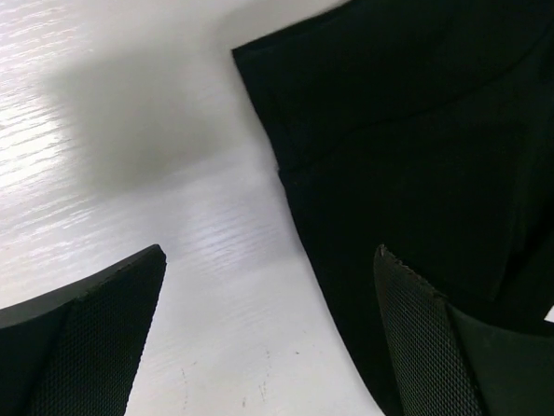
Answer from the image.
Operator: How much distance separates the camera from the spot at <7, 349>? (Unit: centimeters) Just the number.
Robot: 6.4
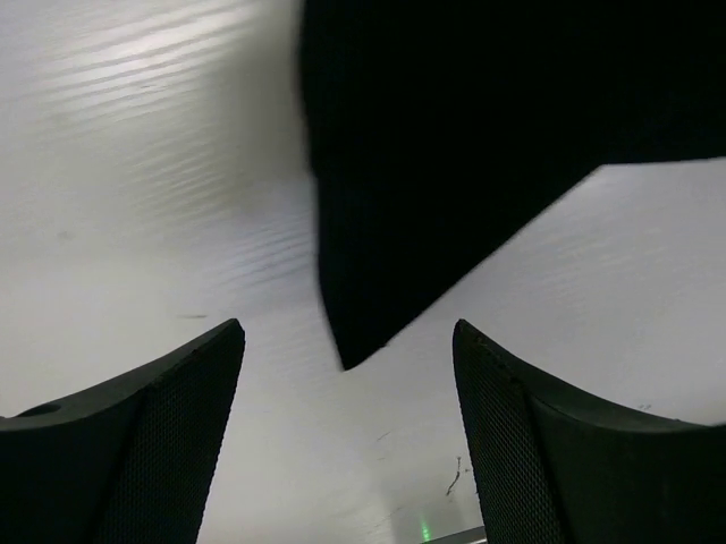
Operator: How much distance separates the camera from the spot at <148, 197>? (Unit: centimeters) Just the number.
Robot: 16.5
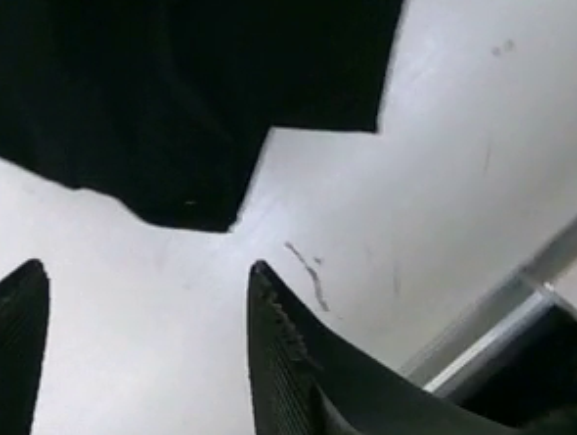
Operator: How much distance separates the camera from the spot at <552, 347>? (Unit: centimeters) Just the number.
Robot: 38.1
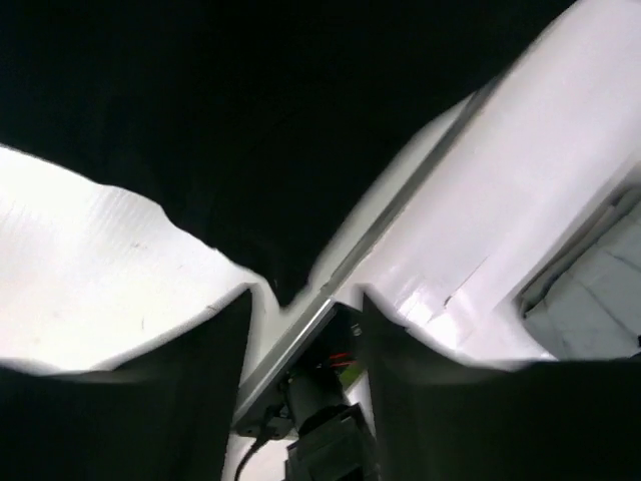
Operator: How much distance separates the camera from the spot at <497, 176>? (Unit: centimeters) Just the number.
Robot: 38.5
